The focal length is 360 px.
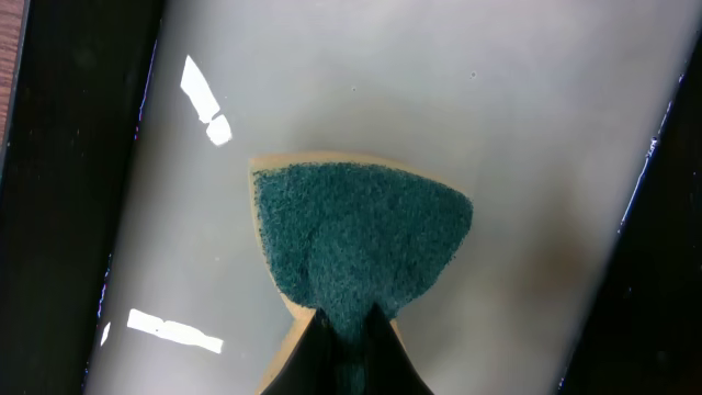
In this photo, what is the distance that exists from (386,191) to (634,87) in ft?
0.323

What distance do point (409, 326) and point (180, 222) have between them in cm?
8.9

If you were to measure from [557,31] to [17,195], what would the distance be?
0.161 metres

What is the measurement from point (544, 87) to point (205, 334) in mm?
147

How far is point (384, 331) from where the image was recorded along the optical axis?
0.076 m

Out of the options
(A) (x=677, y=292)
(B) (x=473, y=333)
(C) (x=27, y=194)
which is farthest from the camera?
(B) (x=473, y=333)

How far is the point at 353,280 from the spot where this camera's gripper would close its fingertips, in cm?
1.3

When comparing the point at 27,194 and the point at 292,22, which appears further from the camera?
the point at 292,22

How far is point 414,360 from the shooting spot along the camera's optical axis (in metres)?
0.133

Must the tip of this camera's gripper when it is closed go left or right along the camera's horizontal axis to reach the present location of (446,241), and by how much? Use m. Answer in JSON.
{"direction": "right", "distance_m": 0.027}

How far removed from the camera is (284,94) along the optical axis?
118 mm

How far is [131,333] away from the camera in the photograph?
12.7 cm

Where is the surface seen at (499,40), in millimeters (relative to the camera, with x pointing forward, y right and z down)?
(118, 49, -53)

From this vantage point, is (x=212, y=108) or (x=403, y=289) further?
(x=212, y=108)

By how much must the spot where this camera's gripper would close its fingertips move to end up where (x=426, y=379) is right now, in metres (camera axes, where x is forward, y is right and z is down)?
(0.039, 0.029, 0.034)

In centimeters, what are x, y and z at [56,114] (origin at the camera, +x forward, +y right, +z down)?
(8.6, -7.2, -2.0)

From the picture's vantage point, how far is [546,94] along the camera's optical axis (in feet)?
0.395

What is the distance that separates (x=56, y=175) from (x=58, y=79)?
24mm

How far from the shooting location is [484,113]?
4.74 inches

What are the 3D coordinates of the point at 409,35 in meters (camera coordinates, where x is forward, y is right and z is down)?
(0.117, 0.019, -0.054)

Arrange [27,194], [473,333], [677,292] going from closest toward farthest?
[27,194] → [677,292] → [473,333]

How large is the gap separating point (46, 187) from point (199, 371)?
0.081 m

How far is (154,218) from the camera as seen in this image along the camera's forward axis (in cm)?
12.1

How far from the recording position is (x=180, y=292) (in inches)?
4.96

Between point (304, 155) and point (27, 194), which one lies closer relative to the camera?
point (27, 194)

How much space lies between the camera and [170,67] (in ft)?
0.376

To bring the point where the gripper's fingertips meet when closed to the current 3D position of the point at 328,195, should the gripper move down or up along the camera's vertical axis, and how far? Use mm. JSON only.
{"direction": "up", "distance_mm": 34}
